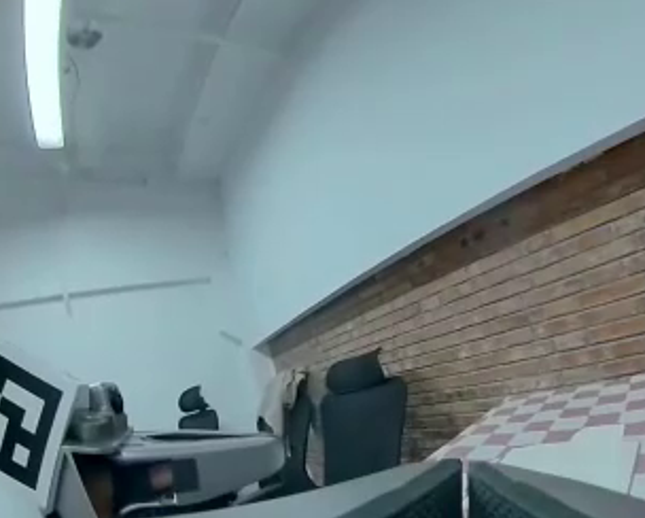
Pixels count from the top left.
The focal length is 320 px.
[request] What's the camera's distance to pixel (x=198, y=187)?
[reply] Its depth is about 345.1 cm.
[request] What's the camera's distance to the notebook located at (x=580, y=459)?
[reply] Its depth is about 37.0 cm.
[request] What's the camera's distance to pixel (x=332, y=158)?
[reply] Its depth is about 167.1 cm.
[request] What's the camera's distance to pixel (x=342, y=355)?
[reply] Its depth is about 191.5 cm.
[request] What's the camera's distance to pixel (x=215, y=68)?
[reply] Its depth is about 225.9 cm.
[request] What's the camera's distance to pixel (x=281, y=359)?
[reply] Its depth is about 276.2 cm.
